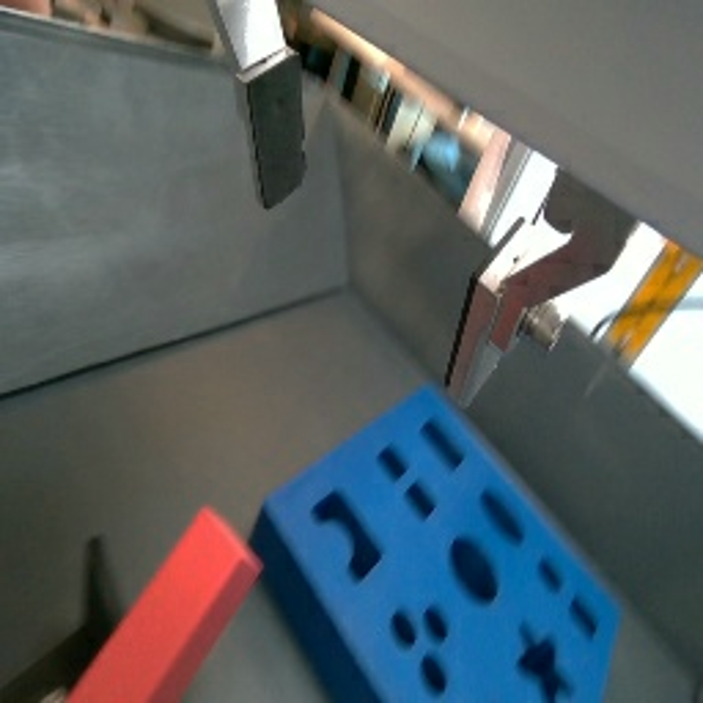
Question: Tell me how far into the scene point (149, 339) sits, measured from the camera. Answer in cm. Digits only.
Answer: 39.0

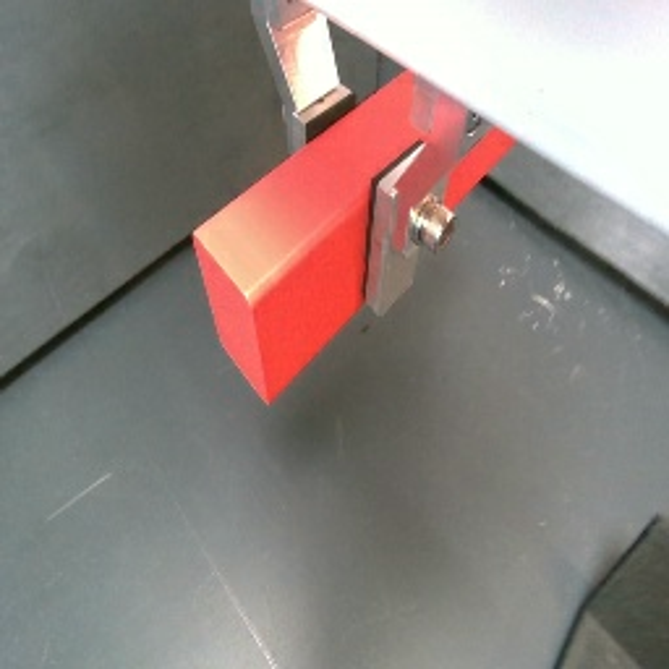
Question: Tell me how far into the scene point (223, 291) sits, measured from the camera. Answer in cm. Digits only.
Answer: 12.0

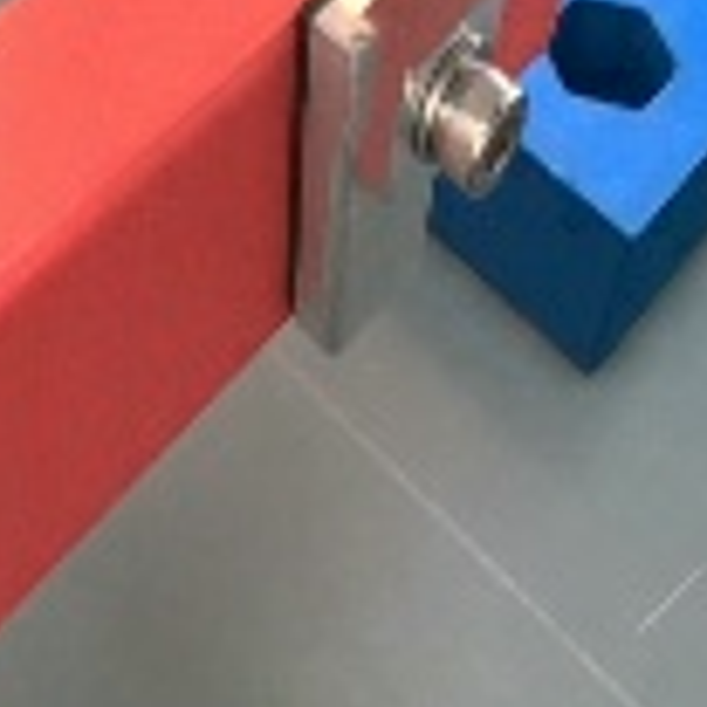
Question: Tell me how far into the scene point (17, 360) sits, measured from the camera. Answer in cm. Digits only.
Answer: 10.1

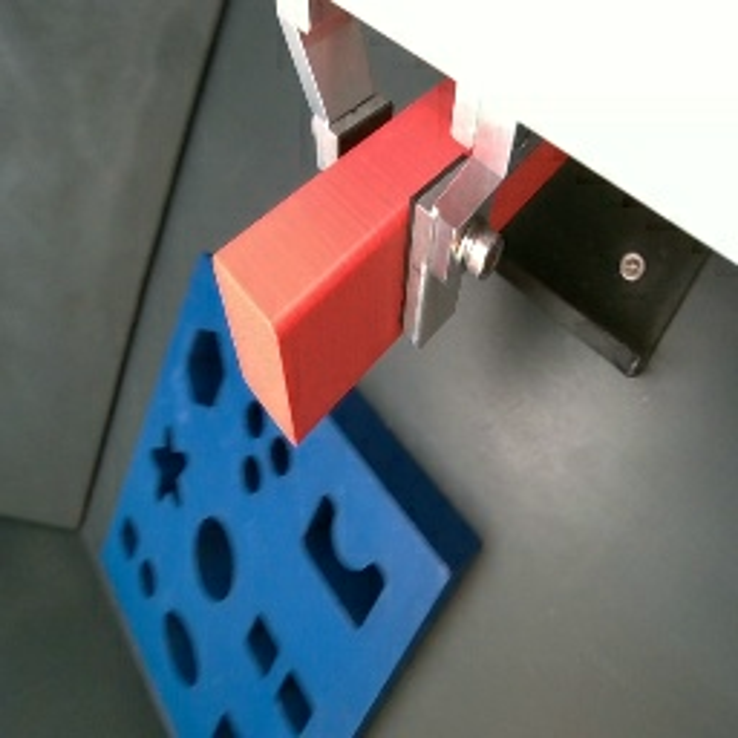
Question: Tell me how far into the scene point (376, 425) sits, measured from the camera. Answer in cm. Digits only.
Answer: 27.9

